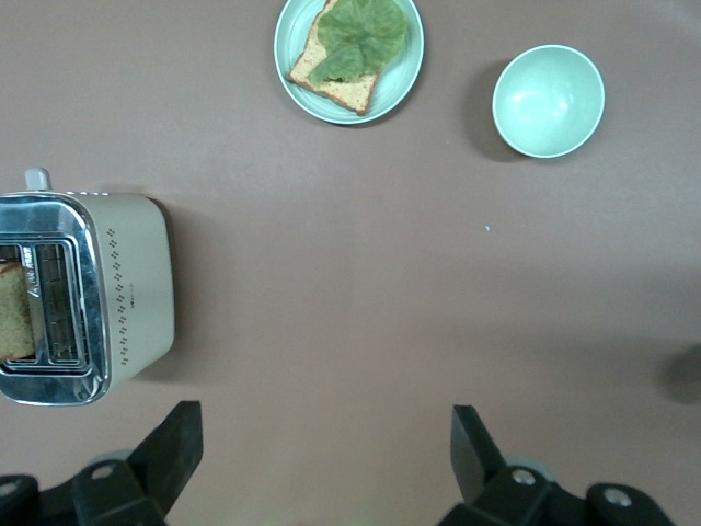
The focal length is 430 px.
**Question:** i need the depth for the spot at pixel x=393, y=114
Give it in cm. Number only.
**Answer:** 58.7

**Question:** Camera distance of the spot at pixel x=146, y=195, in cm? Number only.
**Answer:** 63.2

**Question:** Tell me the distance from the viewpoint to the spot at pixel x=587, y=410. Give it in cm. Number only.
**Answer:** 62.8

